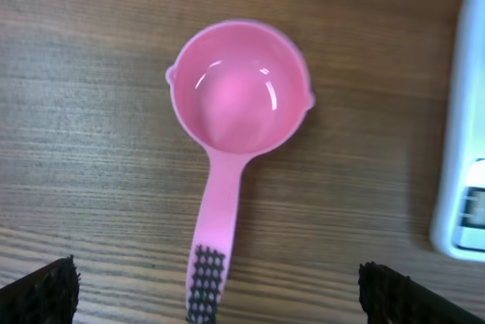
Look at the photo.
Which side of the fingers is the pink scoop on, and how far over? Answer in a sentence. -> The horizontal offset in the image from the tool tip to the pink scoop is 9mm to the right.
The scale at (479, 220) is to the right of the end effector, true? -> Yes
How much should the hand move up or down, in its own frame, to line up with the pink scoop? Answer in a sentence. -> In the tool frame, the pink scoop's up/down displacement from the approach line is 42mm up.
Measured only along the gripper's pointing direction, how far away from the fingertips is the scale? Answer in a sentence. -> The remaining forward travel before the fingers are even with the scale is 78mm.
how far do I still have to push forward to be even with the pink scoop
Answer in a sentence. -> The approach-axis offset between the TCP and the pink scoop is 125mm.
